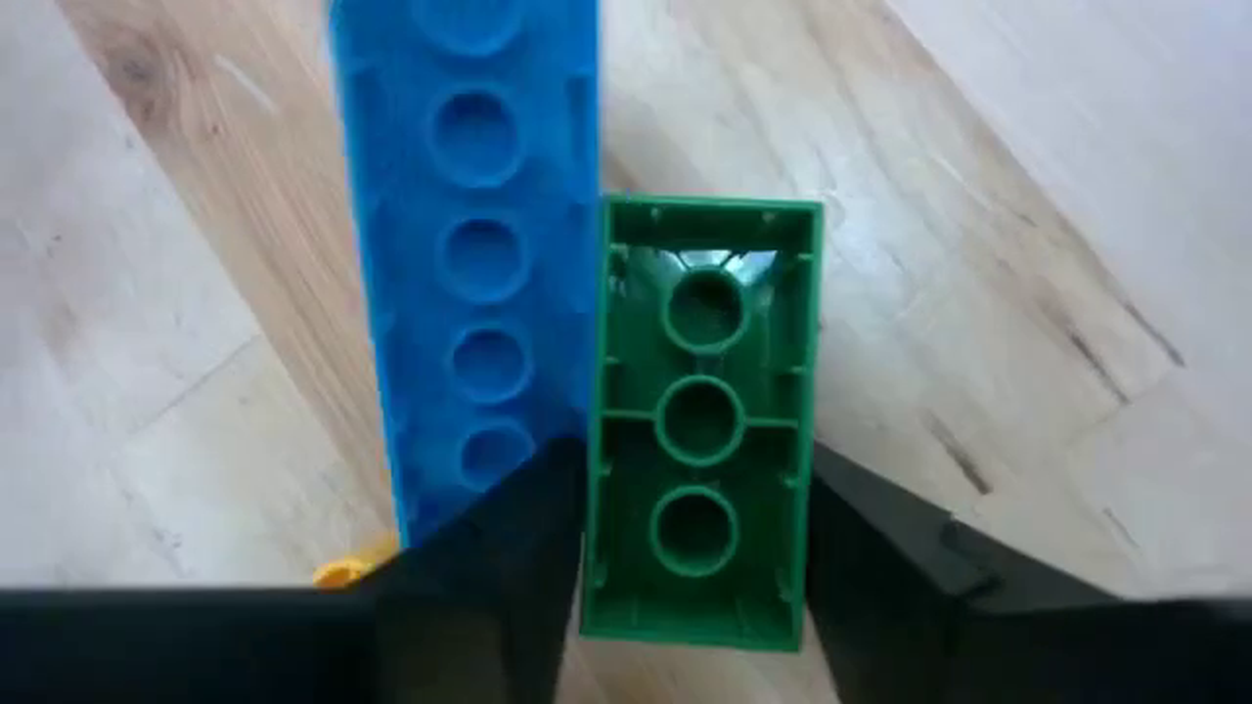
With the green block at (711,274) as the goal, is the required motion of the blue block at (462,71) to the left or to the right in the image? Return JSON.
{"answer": "right"}
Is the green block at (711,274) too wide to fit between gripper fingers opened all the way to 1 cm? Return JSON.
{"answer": true}
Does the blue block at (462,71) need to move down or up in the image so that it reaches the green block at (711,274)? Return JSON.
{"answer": "down"}
